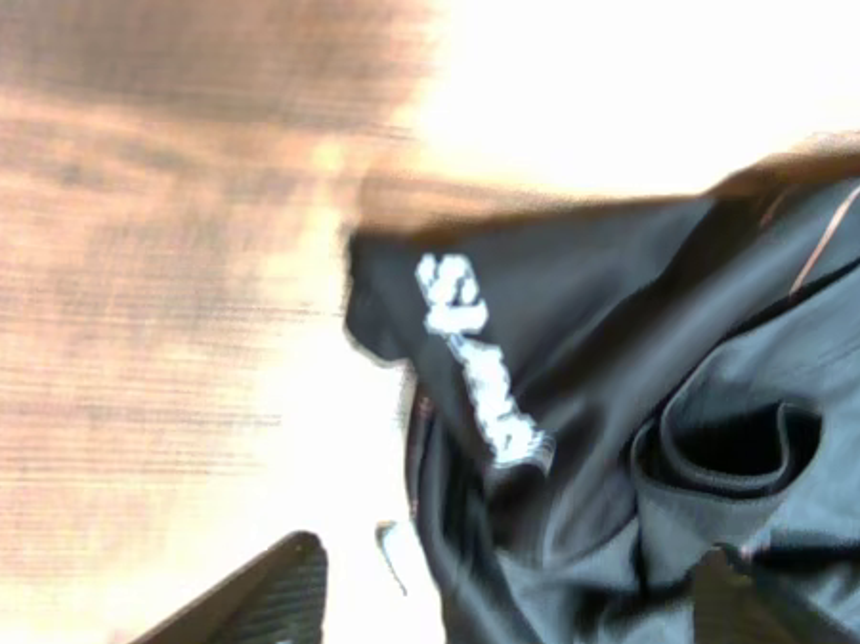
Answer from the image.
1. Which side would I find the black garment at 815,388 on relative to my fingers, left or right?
Right.
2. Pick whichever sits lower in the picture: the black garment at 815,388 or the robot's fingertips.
The robot's fingertips.
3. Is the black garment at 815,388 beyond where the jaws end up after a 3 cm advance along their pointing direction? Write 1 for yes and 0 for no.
1
